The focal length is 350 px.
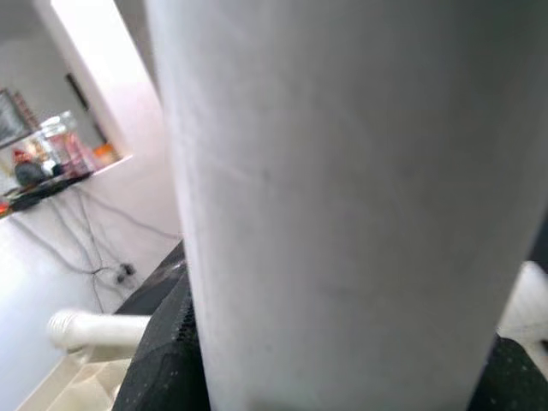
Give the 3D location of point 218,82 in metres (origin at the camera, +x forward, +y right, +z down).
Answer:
(0.046, -0.007, -0.016)

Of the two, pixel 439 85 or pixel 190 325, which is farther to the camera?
pixel 190 325

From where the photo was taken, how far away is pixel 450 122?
0.042 metres

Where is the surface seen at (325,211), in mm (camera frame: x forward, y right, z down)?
(47, 7, 1)

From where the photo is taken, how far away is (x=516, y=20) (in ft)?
0.126

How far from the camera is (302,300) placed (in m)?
0.054

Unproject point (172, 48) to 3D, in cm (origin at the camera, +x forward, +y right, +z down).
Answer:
(4.9, -1.4, -2.2)

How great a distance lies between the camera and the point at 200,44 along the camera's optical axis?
46 millimetres

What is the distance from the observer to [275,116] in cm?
4.4

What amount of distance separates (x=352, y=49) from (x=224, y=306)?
44 millimetres

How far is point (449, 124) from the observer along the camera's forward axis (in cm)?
4.2

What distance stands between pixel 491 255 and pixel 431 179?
0.69 inches

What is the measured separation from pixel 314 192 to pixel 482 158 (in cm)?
2.2

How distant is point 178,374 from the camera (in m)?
0.058

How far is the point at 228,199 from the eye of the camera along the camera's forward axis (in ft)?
0.169

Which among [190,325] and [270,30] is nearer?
[270,30]

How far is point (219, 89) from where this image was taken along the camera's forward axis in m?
0.046

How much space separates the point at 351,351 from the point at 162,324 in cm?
3.5

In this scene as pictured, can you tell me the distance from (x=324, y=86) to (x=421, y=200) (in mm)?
19
